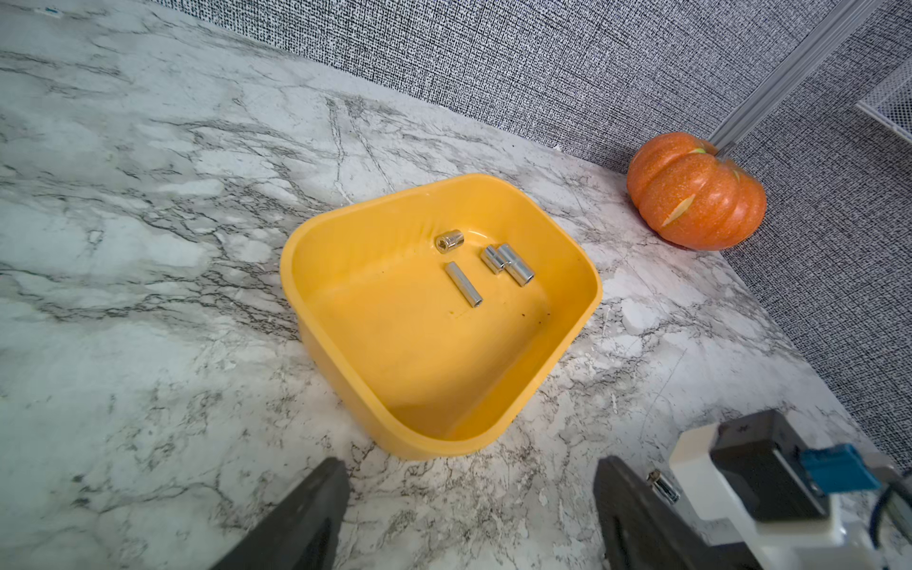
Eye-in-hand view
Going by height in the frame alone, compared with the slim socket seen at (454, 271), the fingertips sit lower.
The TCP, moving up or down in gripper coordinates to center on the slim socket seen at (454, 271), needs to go 1 in down.
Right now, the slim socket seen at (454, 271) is 8 in from the gripper tips.
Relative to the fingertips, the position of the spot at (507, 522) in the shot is lower.
